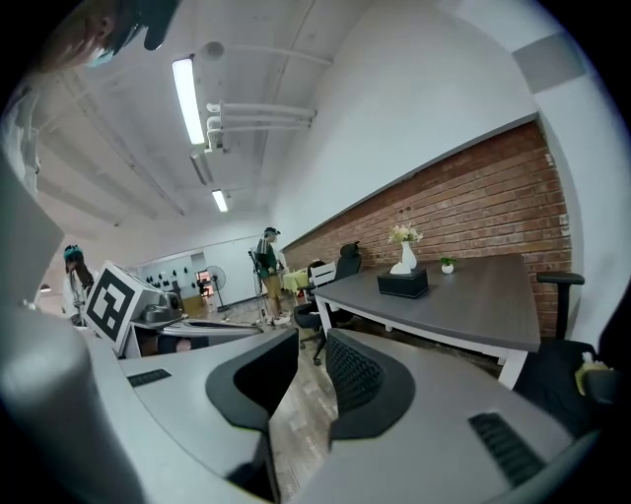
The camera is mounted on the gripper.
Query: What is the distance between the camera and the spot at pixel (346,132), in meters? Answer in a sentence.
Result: I'd estimate 1.22 m.
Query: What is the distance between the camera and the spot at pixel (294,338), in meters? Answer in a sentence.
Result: I'd estimate 0.10 m.
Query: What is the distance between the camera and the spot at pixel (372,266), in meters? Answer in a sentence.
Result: I'd estimate 1.57 m.
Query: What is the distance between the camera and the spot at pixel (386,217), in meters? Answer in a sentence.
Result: I'd estimate 1.26 m.
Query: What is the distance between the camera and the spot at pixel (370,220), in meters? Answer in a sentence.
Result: I'd estimate 1.45 m.
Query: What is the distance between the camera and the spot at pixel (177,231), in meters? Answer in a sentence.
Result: I'd estimate 3.65 m.
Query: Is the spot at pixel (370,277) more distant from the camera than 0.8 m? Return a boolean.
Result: true
